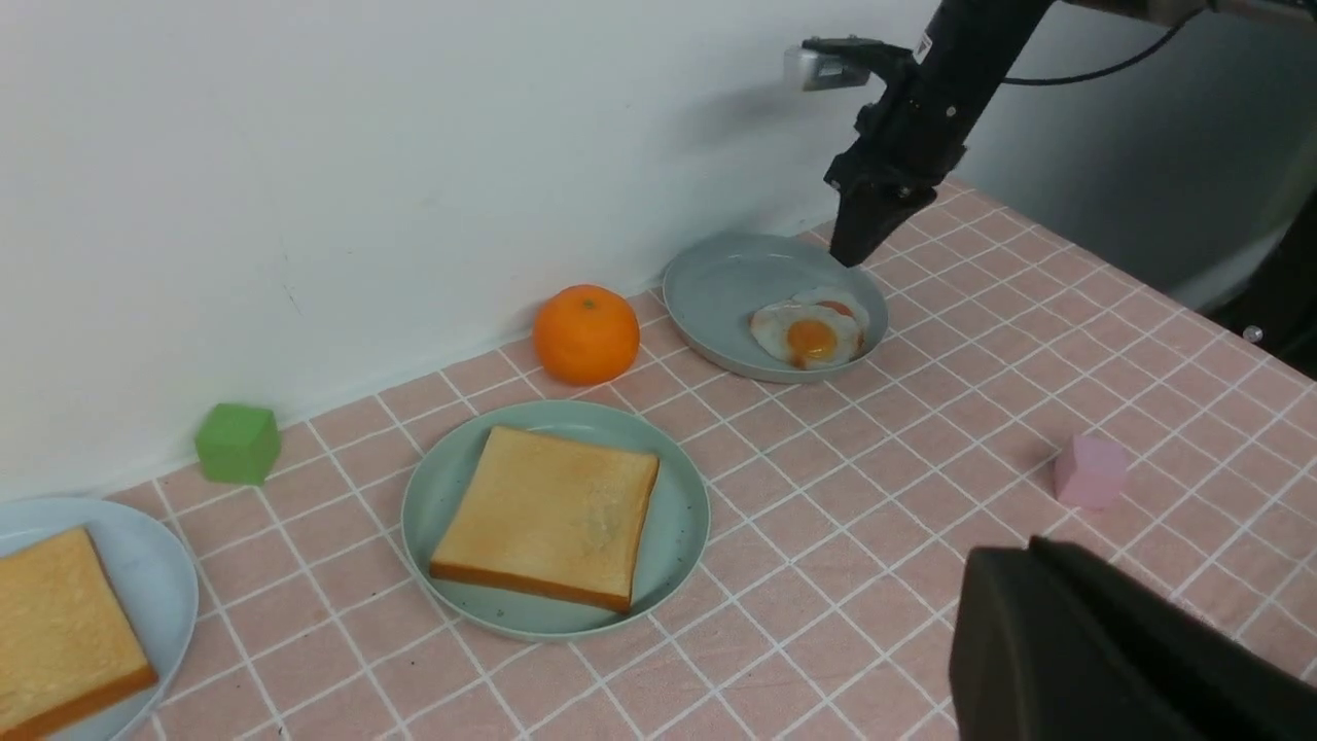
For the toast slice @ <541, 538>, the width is 4 inches.
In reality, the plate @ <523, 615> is 8 inches wide.
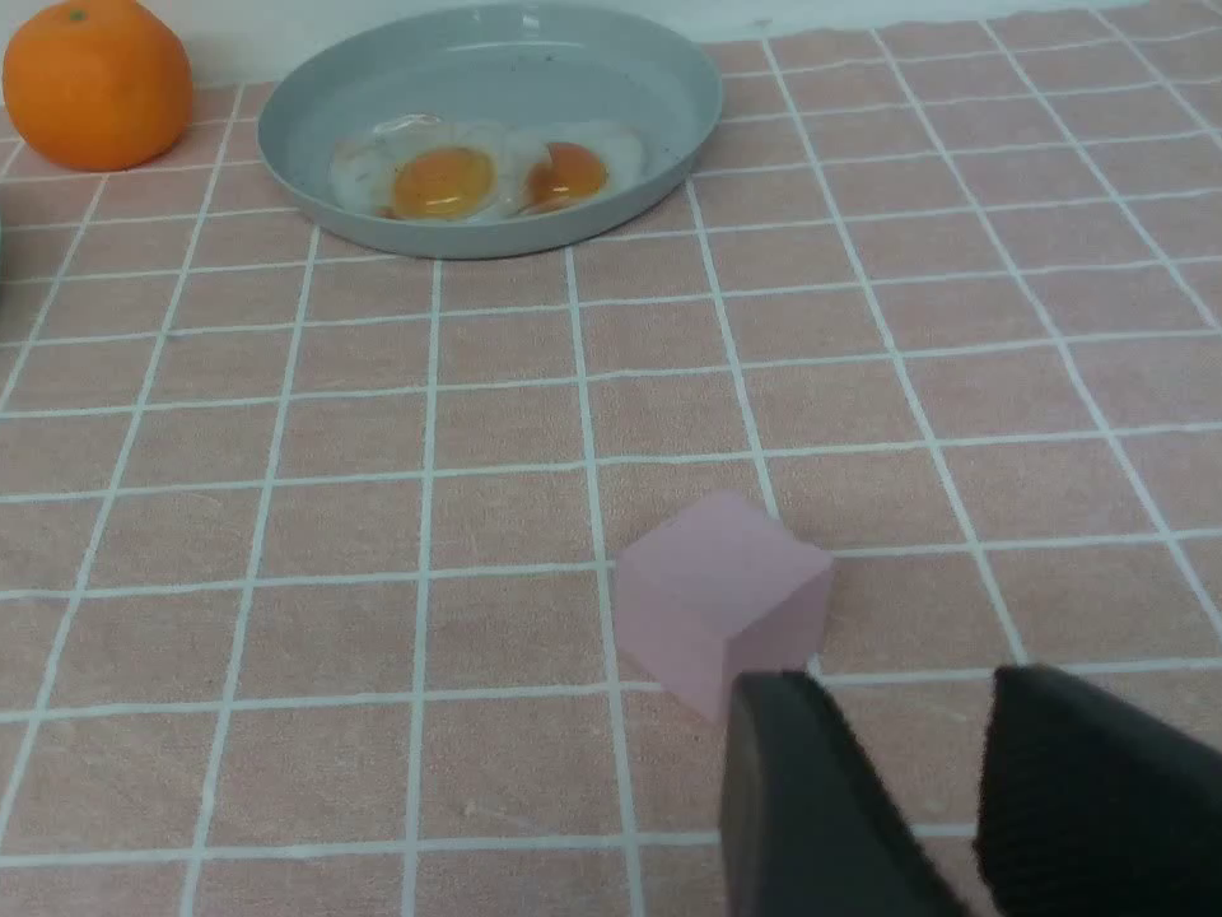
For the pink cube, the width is 2 inches.
